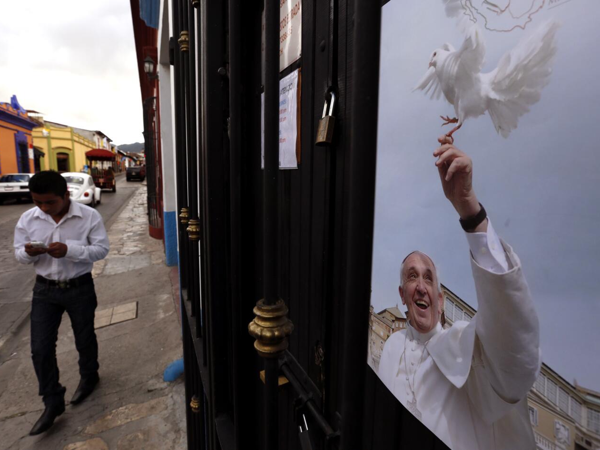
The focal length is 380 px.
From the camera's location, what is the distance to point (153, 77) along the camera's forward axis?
821 cm

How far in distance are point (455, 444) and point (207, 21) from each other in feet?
3.71

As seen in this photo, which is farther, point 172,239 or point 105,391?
point 172,239

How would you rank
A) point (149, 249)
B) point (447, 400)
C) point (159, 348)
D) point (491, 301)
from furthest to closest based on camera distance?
point (149, 249) → point (159, 348) → point (447, 400) → point (491, 301)

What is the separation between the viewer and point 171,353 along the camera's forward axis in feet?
12.8

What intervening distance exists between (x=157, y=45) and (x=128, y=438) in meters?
6.26

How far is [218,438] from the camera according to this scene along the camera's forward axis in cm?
122

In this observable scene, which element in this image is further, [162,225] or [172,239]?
[162,225]

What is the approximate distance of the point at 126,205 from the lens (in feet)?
56.9

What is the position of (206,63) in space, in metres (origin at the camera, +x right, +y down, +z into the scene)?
(-0.26, -0.44, 1.05)

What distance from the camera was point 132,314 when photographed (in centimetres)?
486

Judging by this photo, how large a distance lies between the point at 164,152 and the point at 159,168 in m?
2.07

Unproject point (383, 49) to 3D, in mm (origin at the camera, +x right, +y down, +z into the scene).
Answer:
(169, -356, 769)

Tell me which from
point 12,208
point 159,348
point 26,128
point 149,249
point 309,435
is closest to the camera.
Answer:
point 309,435

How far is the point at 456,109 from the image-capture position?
1.97 feet

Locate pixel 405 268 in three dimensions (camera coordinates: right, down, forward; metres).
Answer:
(0.20, 0.08, 0.73)

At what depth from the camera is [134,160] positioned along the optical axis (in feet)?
241

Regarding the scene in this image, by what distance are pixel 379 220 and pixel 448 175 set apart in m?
0.20

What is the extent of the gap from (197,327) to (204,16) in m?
1.22

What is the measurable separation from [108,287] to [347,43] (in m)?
6.11

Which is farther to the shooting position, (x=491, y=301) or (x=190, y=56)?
(x=190, y=56)

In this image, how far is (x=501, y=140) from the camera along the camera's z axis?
0.53 m

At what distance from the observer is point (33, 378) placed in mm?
3565
